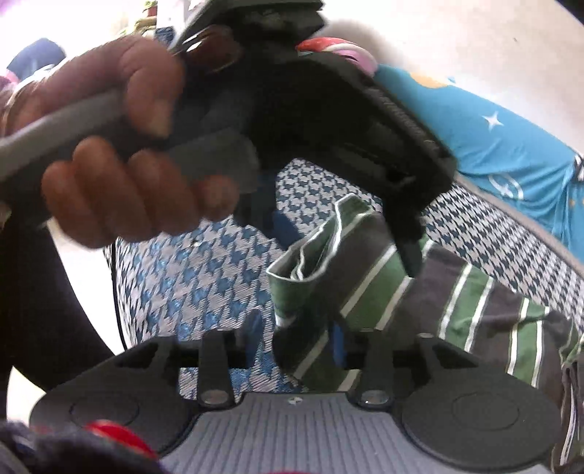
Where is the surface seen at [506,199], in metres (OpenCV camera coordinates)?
(0.375, -0.096, 0.371)

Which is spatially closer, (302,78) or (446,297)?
(302,78)

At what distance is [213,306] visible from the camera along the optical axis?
0.642 feet

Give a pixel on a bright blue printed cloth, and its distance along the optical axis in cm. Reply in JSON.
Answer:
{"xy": [493, 146], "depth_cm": 37.3}

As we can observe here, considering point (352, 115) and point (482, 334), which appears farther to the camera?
point (482, 334)

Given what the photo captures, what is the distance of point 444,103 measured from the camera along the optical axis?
43.2 centimetres

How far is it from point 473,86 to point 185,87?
2.068 feet

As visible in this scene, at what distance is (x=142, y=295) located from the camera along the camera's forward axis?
0.681 feet

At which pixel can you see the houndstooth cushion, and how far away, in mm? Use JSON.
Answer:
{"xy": [204, 274], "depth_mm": 219}

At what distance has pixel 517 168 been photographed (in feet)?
1.122

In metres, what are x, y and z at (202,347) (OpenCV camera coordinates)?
(-0.030, 0.030, 0.081)

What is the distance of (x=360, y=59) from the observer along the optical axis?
0.479 metres

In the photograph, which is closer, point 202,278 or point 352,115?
point 352,115

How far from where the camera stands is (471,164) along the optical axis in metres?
0.413

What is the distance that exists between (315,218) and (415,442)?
265 millimetres

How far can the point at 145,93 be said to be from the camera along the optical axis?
0.240ft

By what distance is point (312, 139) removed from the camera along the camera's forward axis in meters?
0.117

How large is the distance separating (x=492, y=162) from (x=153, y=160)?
52.2 cm

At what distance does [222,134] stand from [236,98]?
0.018 m
